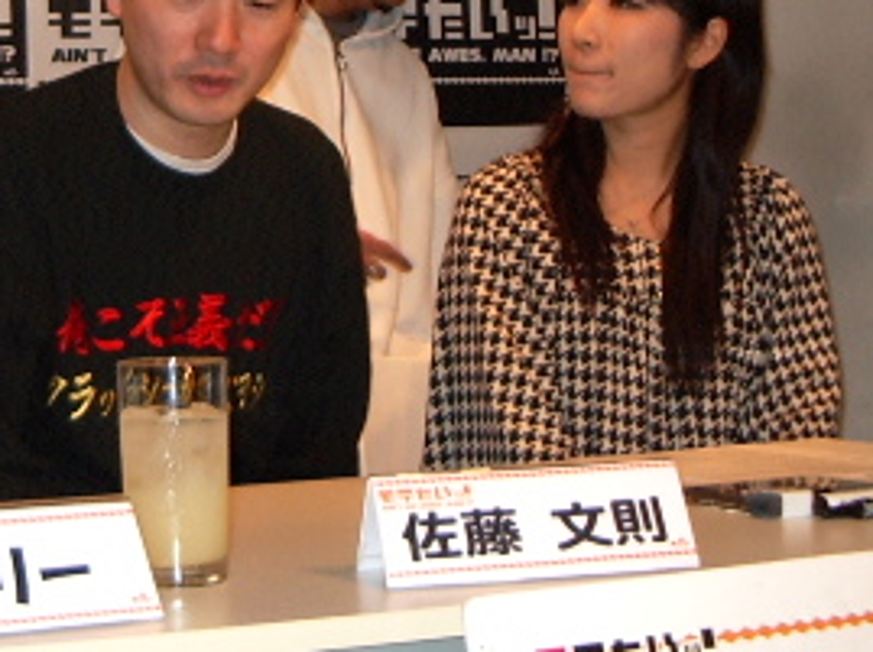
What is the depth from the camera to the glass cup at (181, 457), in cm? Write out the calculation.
Opposite edges: (173, 356), (173, 587)
True size across the line of sight ≈ 15.1 cm
Size in the image = 587 - 356 = 231 px
Focal length ≈ 2280 px
Depth = focal length · true size / size in the image = 2280 · 15.1 / 231 = 149.0 cm
